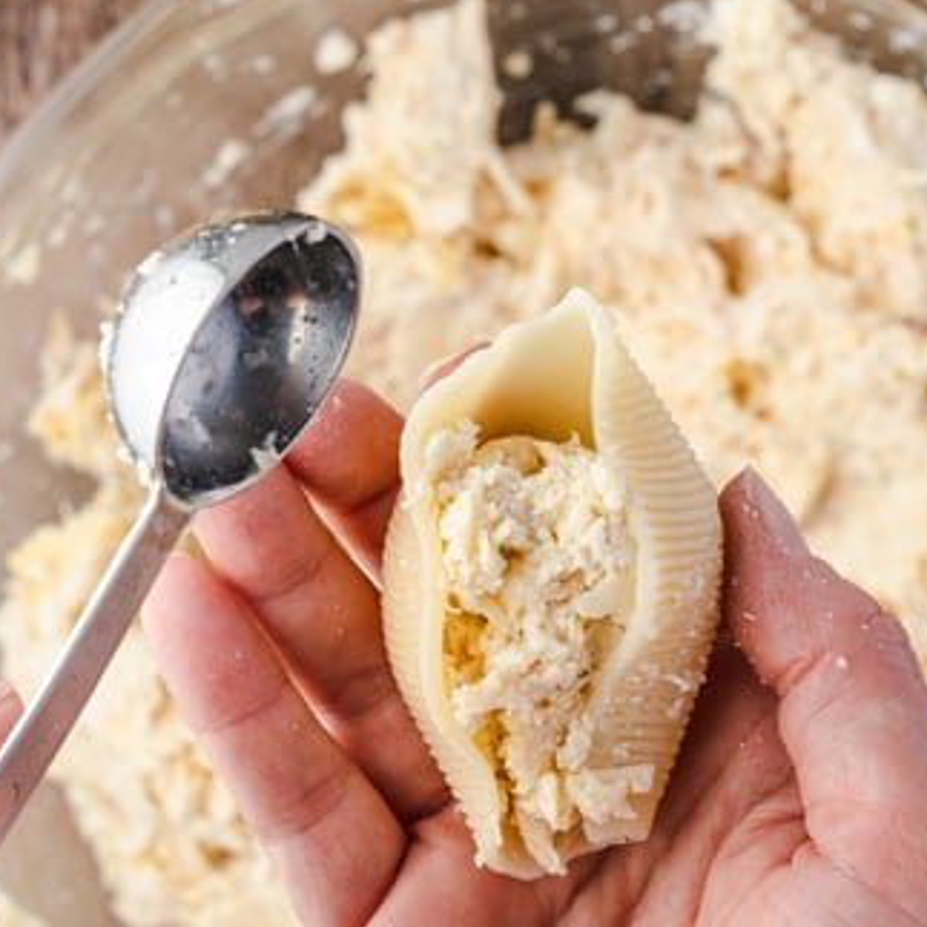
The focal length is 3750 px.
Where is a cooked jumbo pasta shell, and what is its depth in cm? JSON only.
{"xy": [549, 589], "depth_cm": 47.8}
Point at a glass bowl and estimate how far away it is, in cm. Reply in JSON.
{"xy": [555, 44], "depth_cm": 58.8}
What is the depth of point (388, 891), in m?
0.498
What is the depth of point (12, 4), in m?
0.586
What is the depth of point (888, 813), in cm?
46.0
